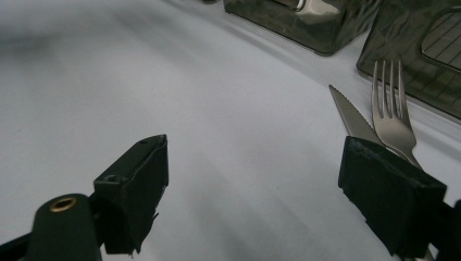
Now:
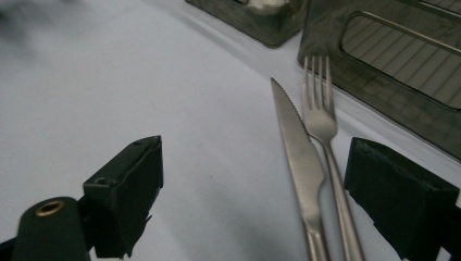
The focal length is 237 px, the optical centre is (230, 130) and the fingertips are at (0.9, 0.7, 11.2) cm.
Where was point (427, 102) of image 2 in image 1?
out of view
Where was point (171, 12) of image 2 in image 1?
[212, 21]
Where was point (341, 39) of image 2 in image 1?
[422, 41]
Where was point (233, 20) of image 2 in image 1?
[280, 28]
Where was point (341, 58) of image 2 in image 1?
[419, 62]
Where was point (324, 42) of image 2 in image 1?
[397, 46]
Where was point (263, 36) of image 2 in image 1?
[315, 44]
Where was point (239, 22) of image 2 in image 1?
[287, 30]
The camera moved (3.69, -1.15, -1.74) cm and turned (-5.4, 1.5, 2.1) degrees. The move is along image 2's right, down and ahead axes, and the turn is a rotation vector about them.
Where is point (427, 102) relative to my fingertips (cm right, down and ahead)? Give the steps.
Same point in image 1: out of view, so can't triangulate
Estimated depth ≈ 14.1 cm
Right of the camera ≈ 11.9 cm
Down from the camera ≈ -1.7 cm
Offset = (right, down, depth) − fingertips = (11.9, -1.7, 14.1) − (0.9, 0.7, 11.2) = (11.0, -2.4, 2.9) cm
Between the fingers? no
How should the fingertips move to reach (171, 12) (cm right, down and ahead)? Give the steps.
Same point in image 1: (212, 21)
Lens distortion: small
Corrected for the turn = (212, 21) rotated by (5.4, -1.5, -2.1) degrees = (200, -7)
Disparity in x = 200 − 171 = 29 px
Pixels from centre = 200 − 230 = -30 px
Depth = (focal length × move right − pixels from centre × move ahead) / disparity = (237 × 3.69 − (-30) × (-1.74)) / 29 = (874.53 − 52.2) / 29 = 822.33 / 29 = 28.4 cm
Right of the camera = (x − centre x) × depth / focal length = (171 − 230) × 28.4 / 237 = -7.1 cm
Down from the camera = (y − centre y) × depth / focal length = (12 − 130) × 28.4 / 237 = -14.1 cm
Offset = (right, down, depth) − fingertips = (-7.1, -14.1, 28.4) − (0.9, 0.7, 11.2) = (-8.0, -14.8, 17.2) cm
Between the fingers? no
